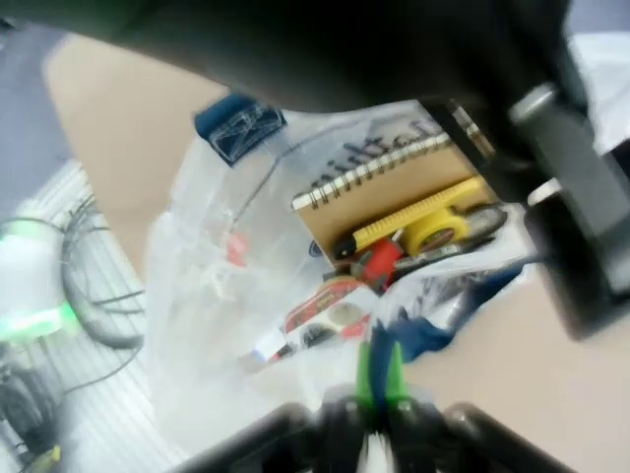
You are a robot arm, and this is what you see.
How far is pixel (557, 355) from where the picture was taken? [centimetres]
Close to 36cm.
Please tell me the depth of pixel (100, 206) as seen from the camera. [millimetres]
Somewhere near 342mm.
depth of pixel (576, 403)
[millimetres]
I'd estimate 370mm.
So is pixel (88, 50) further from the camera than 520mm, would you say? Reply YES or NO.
NO
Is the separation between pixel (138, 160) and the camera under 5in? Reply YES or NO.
NO
